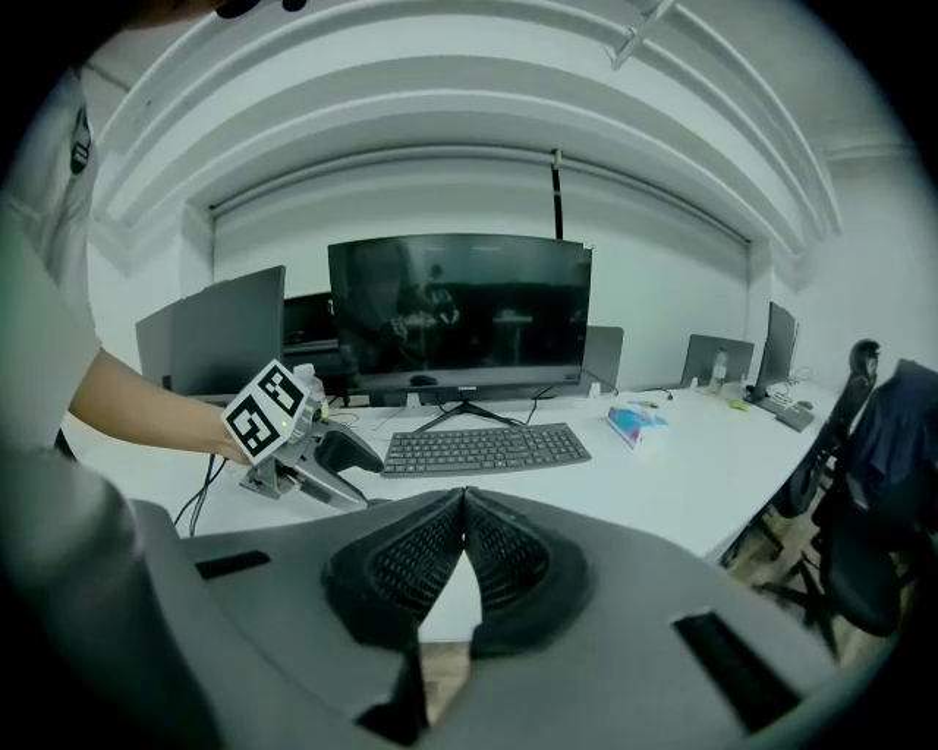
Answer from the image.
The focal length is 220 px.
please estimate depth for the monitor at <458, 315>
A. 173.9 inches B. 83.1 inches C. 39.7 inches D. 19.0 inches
D. 19.0 inches
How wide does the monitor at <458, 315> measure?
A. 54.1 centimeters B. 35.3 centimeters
B. 35.3 centimeters
